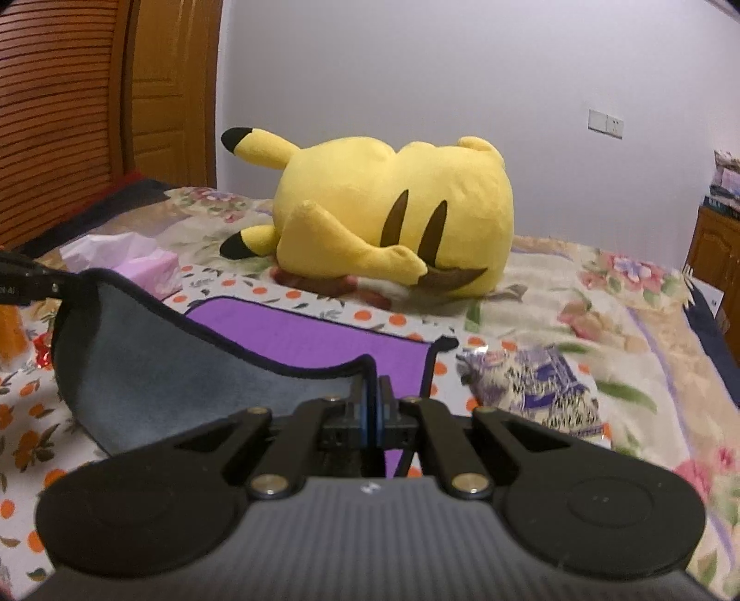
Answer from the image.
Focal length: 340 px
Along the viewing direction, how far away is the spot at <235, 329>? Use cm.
Roughly 36.1 cm.
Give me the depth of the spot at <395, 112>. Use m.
Roughly 1.378 m.
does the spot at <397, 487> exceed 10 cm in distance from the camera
No.
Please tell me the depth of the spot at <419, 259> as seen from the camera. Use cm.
Roughly 44.4 cm.
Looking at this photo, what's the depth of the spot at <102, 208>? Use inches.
Roughly 25.6 in.
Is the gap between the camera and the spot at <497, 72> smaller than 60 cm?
No.
